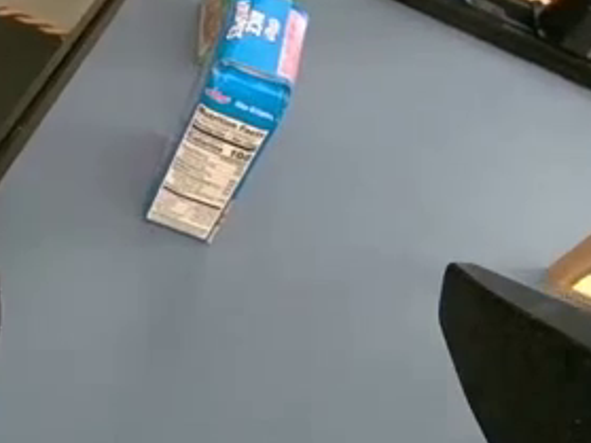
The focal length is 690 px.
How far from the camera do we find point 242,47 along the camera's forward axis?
0.317m

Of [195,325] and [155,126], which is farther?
[155,126]

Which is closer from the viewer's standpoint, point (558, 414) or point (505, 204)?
point (558, 414)

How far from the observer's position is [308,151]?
48.7 centimetres

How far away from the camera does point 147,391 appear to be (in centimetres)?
33.8

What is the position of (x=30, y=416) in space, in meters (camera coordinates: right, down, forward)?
(-0.122, 0.090, 0.305)

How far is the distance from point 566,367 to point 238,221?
34.4 centimetres

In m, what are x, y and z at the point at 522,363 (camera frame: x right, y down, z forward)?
(0.028, 0.018, 0.095)

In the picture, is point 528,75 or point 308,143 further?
point 528,75

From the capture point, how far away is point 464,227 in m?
0.506

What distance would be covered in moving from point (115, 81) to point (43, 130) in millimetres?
70

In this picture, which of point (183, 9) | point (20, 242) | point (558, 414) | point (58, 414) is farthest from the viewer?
point (183, 9)

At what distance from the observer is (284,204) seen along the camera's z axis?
448 mm

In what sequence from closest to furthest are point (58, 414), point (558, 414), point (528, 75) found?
point (558, 414) < point (58, 414) < point (528, 75)

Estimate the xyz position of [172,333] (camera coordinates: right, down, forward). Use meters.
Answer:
(-0.066, 0.059, 0.362)

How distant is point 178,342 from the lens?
0.361 m

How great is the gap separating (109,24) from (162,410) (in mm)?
283

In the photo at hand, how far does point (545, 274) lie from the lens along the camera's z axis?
510 mm

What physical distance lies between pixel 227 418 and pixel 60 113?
21.0 cm

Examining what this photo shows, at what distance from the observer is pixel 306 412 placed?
0.370 m

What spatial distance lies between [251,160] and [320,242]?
116 mm

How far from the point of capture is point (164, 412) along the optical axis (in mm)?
335

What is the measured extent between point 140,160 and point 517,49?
1.330 ft
